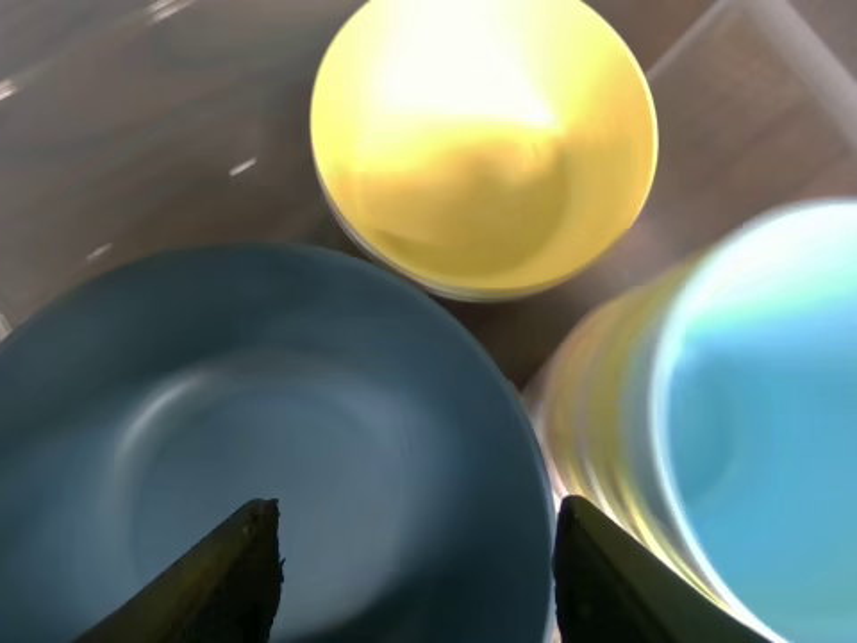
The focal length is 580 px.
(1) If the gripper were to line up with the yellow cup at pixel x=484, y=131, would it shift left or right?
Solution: Right
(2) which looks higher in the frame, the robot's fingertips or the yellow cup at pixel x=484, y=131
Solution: The yellow cup at pixel x=484, y=131
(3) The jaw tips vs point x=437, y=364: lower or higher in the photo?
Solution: Lower
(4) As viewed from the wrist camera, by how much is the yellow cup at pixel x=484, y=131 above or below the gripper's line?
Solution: Up: 3.9 centimeters
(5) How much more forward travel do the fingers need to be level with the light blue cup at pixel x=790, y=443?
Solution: 5.1 centimeters
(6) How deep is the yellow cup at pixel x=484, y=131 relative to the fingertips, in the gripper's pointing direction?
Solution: 17.2 centimeters
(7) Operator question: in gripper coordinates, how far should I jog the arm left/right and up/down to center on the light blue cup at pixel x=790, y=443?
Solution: Right: 10.2 centimeters and down: 2.3 centimeters
